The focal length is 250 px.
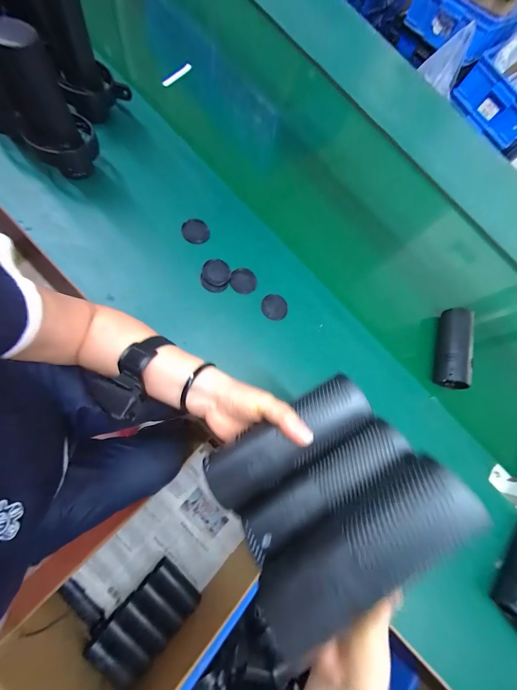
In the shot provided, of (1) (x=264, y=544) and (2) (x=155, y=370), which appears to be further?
(2) (x=155, y=370)

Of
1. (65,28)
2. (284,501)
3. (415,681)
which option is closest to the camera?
(284,501)

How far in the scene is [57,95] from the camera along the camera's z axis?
0.34 metres

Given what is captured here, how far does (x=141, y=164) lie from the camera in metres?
0.47

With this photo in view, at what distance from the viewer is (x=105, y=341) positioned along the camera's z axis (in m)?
0.29

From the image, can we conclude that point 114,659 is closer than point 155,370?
No

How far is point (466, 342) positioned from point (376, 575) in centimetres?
48.2

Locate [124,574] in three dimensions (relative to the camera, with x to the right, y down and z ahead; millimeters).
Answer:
(-428, 729, 785)

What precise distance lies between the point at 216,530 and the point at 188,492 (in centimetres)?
16.3

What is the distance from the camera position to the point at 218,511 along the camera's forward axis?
33.69 inches

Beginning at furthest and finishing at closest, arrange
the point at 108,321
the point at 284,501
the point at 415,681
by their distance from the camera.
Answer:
the point at 415,681
the point at 108,321
the point at 284,501

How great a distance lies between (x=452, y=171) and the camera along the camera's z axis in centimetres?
113.0

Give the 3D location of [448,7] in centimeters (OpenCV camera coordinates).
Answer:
(92.9, -164.8, 120.5)

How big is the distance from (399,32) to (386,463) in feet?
7.13

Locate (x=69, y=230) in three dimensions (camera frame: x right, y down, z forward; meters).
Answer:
(-0.329, -0.198, 0.430)

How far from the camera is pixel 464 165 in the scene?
1.08 meters

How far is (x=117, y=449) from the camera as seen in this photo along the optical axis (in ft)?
1.76

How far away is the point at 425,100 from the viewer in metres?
1.01

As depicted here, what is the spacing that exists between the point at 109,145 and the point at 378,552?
69.4cm

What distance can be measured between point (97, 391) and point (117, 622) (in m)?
0.90

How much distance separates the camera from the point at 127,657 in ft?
2.29

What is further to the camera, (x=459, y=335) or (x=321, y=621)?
(x=459, y=335)

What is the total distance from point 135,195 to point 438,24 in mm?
1955
